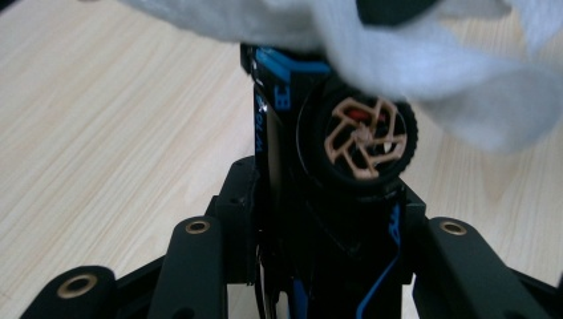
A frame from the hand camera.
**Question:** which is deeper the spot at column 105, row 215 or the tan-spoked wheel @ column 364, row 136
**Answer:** spot at column 105, row 215

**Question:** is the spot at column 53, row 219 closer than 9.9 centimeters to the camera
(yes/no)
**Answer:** No.

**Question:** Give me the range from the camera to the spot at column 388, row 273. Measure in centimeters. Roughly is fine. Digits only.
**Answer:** 7

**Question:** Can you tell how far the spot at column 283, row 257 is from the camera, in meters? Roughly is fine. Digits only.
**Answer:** 0.08

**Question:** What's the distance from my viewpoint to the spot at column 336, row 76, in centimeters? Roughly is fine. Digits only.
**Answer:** 7

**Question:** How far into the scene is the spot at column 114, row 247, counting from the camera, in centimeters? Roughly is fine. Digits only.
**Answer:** 18

